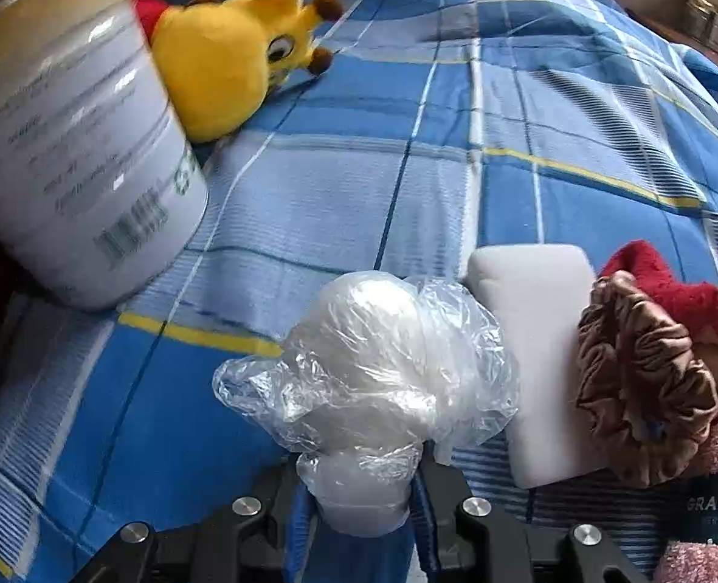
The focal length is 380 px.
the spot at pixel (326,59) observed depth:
27.0 cm
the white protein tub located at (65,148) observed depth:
10.7 cm
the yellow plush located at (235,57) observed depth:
18.8 cm
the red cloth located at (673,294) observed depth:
9.9 cm
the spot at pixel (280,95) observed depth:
27.5 cm
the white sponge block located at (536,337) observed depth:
12.4 cm
